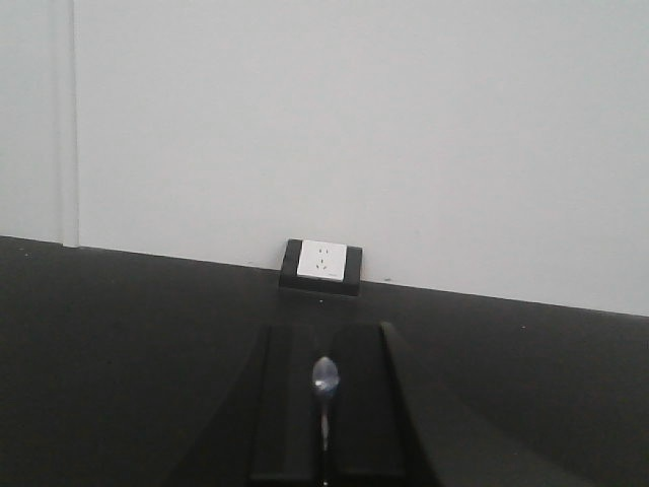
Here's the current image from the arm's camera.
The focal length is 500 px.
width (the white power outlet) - 85 mm.
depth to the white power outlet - 928 mm.
